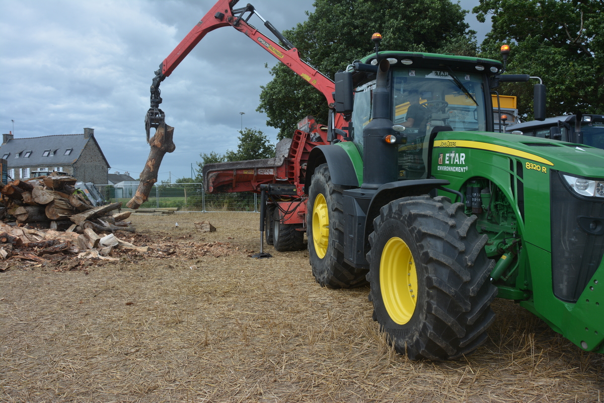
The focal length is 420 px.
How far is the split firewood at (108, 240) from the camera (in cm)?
798.8
